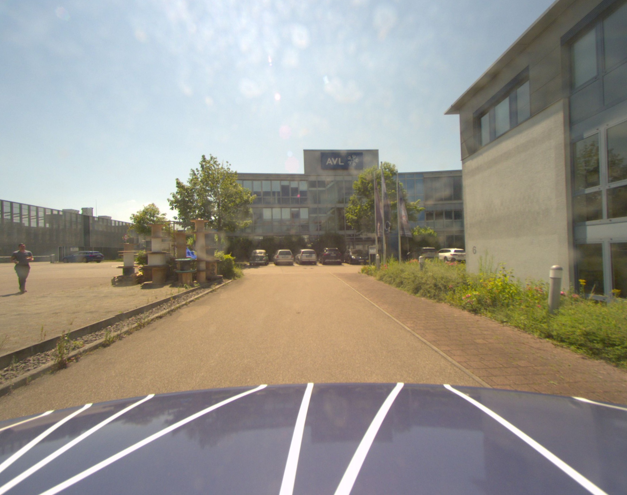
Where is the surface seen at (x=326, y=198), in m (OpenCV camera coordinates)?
(1.76, -6.86, 37.34)

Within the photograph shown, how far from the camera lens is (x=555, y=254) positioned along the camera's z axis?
9009 mm

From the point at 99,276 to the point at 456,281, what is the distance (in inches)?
747

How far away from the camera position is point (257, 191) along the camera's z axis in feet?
113

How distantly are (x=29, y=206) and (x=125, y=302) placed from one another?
169 ft

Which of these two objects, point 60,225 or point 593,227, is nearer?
point 593,227

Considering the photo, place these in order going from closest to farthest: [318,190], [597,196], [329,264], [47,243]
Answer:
[597,196] → [329,264] → [318,190] → [47,243]

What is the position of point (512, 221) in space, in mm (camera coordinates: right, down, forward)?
(8095, -1051, 10902)

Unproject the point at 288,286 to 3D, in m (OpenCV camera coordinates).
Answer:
(-1.11, 1.73, 11.70)

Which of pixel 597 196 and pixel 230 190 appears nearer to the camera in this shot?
pixel 597 196

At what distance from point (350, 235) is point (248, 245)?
1469 centimetres

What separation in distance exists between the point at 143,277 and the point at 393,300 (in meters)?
10.9

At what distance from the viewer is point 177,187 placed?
76.6 feet

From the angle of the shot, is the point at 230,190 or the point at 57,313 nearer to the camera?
the point at 57,313

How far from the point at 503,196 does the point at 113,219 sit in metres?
71.8

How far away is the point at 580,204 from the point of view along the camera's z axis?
8.62m

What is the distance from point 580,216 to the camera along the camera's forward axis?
861 centimetres

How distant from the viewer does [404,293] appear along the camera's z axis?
368 inches

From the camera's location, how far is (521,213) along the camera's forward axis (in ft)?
34.2

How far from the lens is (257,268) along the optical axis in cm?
2222

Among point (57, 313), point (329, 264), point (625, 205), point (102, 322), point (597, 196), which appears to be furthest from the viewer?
point (329, 264)

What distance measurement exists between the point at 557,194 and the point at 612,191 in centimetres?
149

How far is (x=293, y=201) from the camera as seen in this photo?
36186mm
